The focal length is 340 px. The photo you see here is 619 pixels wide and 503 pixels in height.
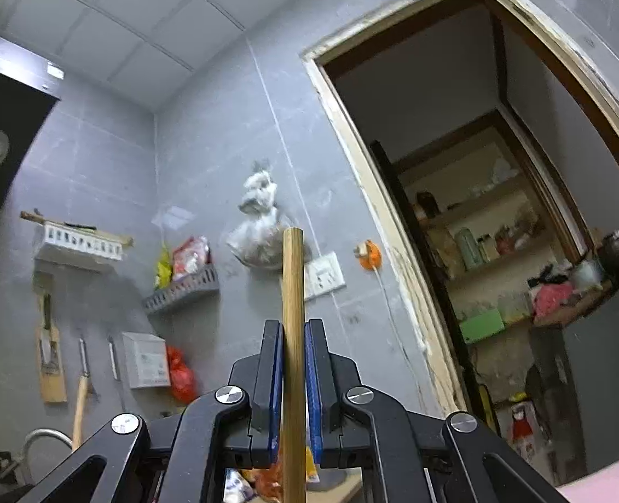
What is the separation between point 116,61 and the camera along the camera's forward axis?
1.093 metres

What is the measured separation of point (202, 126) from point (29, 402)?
3.664 feet

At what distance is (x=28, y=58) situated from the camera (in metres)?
0.429

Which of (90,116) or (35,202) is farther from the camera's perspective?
(90,116)

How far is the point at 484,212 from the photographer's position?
1902 mm

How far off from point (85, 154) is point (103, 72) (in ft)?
1.485

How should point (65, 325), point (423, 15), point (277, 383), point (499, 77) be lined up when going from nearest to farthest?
point (277, 383), point (65, 325), point (423, 15), point (499, 77)

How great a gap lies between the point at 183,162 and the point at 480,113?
6.007 feet

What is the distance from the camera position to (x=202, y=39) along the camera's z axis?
116.6cm

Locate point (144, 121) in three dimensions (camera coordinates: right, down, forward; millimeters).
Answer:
(-761, -604, 1350)

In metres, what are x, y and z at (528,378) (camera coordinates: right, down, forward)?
(1.077, 0.620, 1.301)

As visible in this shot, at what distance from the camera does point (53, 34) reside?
82.8 centimetres

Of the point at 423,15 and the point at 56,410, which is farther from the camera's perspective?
the point at 423,15

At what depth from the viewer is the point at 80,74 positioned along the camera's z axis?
1.053 m

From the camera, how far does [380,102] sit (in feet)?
5.738

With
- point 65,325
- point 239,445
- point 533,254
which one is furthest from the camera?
point 533,254

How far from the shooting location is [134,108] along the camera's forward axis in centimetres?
131.3

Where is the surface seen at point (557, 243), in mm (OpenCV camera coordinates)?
(1464, -36, 1588)

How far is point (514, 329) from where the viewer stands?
1.651m

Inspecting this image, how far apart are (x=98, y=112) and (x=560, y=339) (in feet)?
6.241

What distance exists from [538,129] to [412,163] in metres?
0.875

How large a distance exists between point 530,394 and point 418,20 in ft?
5.578
